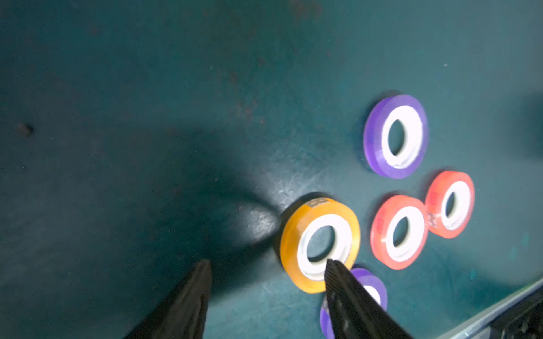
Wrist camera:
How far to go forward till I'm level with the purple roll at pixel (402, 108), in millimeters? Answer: About 64 mm.
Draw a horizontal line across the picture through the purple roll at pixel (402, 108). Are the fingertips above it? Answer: No.
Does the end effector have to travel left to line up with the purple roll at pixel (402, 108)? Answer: No.
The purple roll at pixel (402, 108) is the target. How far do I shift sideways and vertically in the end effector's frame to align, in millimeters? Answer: Right by 87 mm and up by 62 mm.
